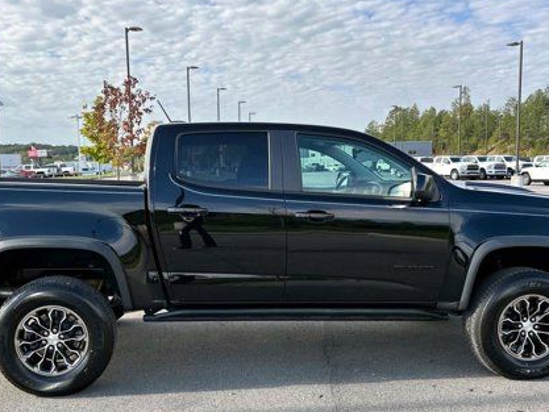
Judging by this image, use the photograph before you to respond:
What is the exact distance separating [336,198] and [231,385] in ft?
5.17

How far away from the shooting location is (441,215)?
430 centimetres

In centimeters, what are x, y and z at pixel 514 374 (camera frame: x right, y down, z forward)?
(173, 123, 432)

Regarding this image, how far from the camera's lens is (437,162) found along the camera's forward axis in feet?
149

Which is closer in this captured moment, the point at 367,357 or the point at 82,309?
the point at 82,309

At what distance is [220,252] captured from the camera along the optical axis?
411cm

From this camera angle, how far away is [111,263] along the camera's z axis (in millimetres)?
3971

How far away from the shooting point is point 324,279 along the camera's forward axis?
4256mm

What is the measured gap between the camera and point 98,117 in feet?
95.9

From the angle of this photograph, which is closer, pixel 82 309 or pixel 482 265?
pixel 82 309

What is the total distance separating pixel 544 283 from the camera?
431cm

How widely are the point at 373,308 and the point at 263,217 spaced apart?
1.11 m

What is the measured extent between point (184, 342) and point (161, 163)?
1834 mm

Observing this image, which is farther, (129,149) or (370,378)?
(129,149)

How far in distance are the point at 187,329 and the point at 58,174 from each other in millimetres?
68220

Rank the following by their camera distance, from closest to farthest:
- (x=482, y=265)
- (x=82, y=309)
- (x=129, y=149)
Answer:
(x=82, y=309), (x=482, y=265), (x=129, y=149)

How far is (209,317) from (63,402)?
116cm

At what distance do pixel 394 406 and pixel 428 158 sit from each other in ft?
150

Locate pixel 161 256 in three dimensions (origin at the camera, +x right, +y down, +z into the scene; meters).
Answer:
(-0.82, 0.36, 4.07)

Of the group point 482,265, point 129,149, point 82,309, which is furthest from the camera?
point 129,149

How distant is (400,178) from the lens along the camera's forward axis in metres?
4.41

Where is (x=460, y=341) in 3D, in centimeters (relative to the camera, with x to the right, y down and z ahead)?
(166, 123, 531)

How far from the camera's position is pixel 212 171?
424 cm
